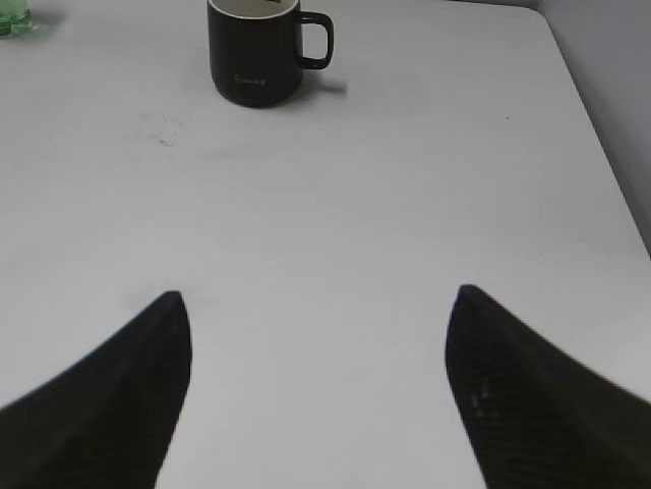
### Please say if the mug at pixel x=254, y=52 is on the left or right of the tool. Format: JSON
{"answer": "left"}

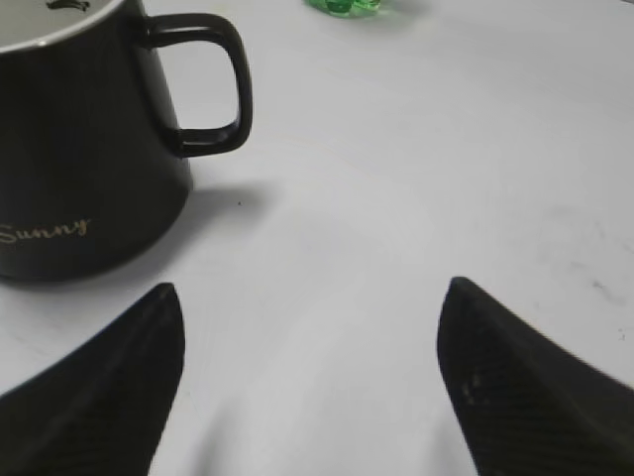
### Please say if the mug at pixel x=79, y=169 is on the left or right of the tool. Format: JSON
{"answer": "left"}

